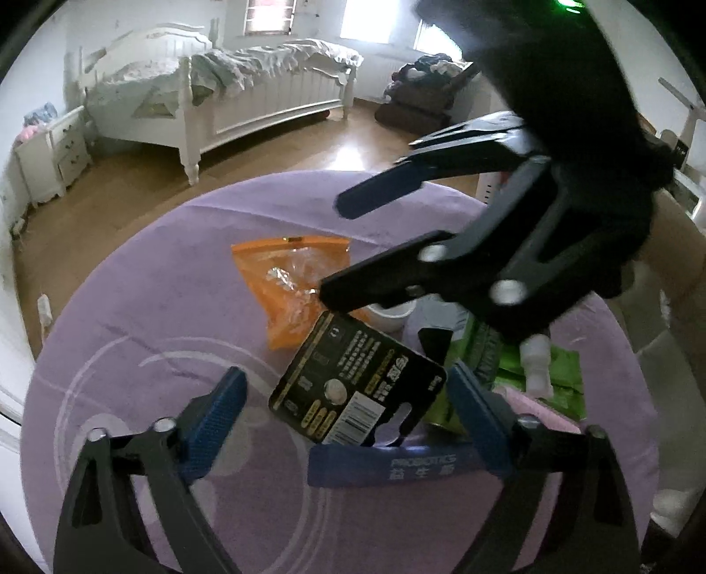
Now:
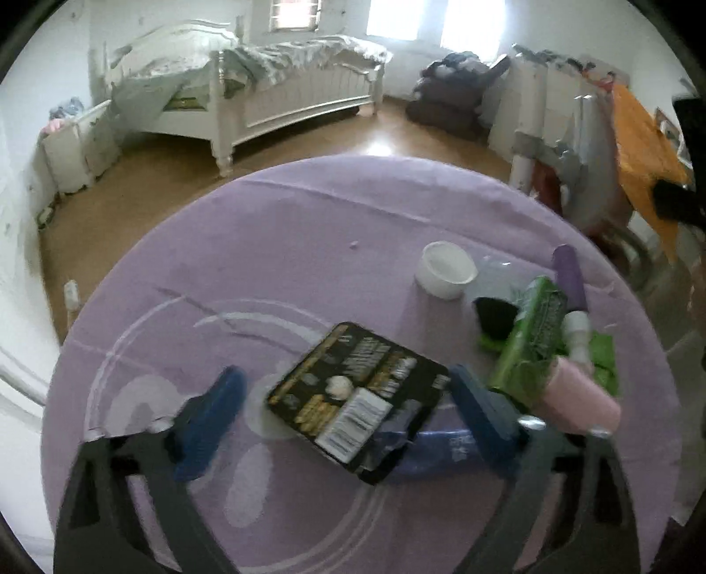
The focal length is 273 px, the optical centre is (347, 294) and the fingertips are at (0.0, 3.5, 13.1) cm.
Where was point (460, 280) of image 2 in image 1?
[399, 313]
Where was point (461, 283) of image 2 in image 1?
[400, 317]
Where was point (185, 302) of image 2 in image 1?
[131, 341]
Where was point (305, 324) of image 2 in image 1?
[242, 362]
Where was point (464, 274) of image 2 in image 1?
[403, 308]
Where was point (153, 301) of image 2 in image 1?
[103, 339]
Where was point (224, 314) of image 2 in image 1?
[167, 353]
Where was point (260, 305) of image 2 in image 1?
[201, 343]
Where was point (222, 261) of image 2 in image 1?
[165, 297]
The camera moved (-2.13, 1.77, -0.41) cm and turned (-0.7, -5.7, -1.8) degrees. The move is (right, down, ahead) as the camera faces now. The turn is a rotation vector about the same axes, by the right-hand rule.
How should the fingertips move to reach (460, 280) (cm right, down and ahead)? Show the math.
Same point in image 1: (399, 313)
Lens distortion: small
Without the rotation = (399, 313) rotated by (0.7, 5.7, 1.8) degrees = (427, 312)
Shift in x = 427 - 460 = -33 px
Pixels from centre = 427 - 347 = 80 px
Depth = (focal length * move right - pixels from centre * move ahead) / shift = (273 * (-2.13) - 80 * (-0.41)) / (-33) = (-581.49 - (-32.8)) / (-33) = -548.69 / (-33) = 16.6 cm
Right of the camera: about 7.3 cm
Down from the camera: about -1.0 cm
From the fingertips = (right, down, depth) - fingertips = (7.3, -1.0, 16.6) - (0.0, 3.5, 13.1) = (7.3, -4.5, 3.5) cm
Between the fingers? no
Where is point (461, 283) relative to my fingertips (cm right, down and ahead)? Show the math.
Same point in image 1: (400, 317)
Lens distortion: small
Without the rotation = (400, 317) rotated by (0.7, 5.7, 1.8) degrees = (428, 316)
Shift in x = 428 - 461 = -33 px
Pixels from centre = 428 - 347 = 81 px
Depth = (focal length * move right - pixels from centre * move ahead) / shift = (273 * (-2.13) - 81 * (-0.41)) / (-33) = (-581.49 - (-33.21)) / (-33) = -548.28 / (-33) = 16.6 cm
Right of the camera: about 7.4 cm
Down from the camera: about -0.7 cm
From the fingertips = (right, down, depth) - fingertips = (7.4, -0.7, 16.6) - (0.0, 3.5, 13.1) = (7.4, -4.2, 3.5) cm
Between the fingers? no
